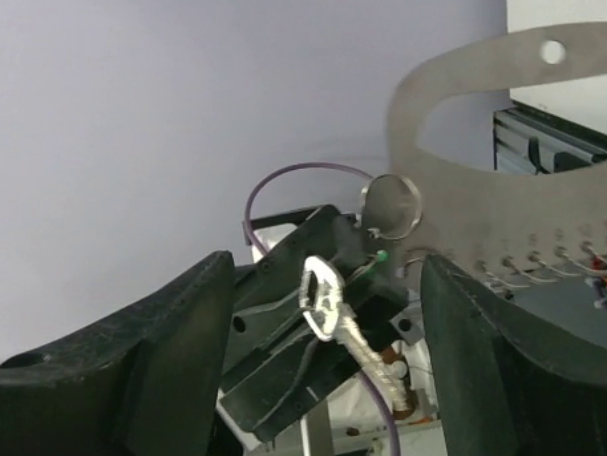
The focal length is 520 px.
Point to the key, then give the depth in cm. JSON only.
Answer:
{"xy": [340, 306], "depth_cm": 17.5}

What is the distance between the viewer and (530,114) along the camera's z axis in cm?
66.4

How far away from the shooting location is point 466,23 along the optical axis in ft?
2.300

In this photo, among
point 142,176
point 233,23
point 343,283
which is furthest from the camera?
point 142,176

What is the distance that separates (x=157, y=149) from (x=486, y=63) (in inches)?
24.93

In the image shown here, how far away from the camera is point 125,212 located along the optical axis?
2.537 feet

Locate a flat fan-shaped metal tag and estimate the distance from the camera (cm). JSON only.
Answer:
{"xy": [553, 132], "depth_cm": 59.0}

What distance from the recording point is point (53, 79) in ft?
2.283

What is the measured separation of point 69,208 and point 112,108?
160mm

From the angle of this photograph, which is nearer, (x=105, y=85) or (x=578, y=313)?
(x=578, y=313)

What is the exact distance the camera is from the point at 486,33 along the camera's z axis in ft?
2.324

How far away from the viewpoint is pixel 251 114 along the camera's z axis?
731mm

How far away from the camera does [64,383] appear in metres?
0.057

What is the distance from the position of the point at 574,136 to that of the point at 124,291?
26.05 inches

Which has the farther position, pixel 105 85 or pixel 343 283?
pixel 105 85

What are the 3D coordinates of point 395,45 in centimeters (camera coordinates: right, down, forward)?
(12.8, -25.3, 70.8)

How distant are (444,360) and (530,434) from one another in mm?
49

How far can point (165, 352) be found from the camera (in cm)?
8.9

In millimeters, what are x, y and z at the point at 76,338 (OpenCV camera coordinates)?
(-36, 18, 88)

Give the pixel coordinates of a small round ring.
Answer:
(393, 204)
